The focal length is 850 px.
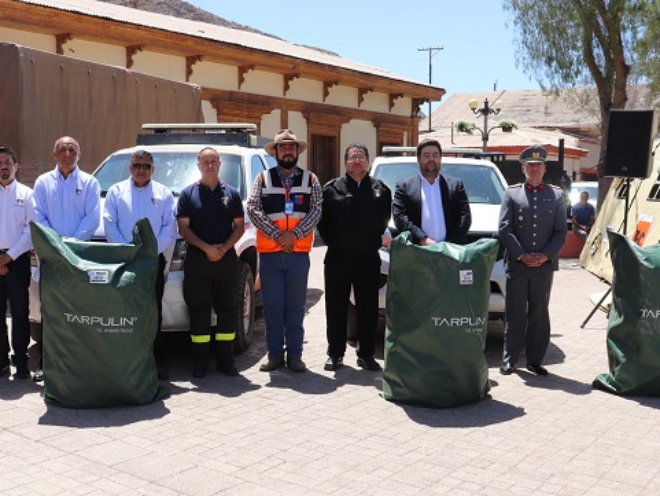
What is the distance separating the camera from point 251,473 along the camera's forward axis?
15.3ft

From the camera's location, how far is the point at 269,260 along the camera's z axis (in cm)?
705

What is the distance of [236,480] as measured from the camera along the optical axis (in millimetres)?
4563

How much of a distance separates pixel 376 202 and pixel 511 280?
130cm

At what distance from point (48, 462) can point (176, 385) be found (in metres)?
1.95

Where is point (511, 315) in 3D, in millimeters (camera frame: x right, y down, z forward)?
(1515, 564, 7239)

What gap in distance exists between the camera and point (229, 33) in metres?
24.2

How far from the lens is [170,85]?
13470 millimetres

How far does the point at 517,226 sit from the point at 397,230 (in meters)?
1.00

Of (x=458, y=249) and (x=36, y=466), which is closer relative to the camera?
(x=36, y=466)

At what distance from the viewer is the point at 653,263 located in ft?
21.1

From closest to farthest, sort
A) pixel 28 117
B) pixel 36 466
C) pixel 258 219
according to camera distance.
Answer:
pixel 36 466
pixel 258 219
pixel 28 117

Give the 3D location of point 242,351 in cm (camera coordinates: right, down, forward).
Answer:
(-81, 95, 786)

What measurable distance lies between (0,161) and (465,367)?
3.81 metres

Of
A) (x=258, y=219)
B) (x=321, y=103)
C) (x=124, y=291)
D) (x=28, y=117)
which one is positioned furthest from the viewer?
(x=321, y=103)

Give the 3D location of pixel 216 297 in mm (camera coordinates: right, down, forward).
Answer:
(-927, 402, 6912)

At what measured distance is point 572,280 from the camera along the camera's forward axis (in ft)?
46.3

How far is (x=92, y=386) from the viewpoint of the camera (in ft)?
19.0

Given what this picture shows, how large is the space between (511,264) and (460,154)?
4815 millimetres

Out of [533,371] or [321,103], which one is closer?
[533,371]

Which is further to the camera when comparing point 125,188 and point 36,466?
point 125,188

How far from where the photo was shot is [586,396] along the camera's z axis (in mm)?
6528

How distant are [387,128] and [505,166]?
7824 mm
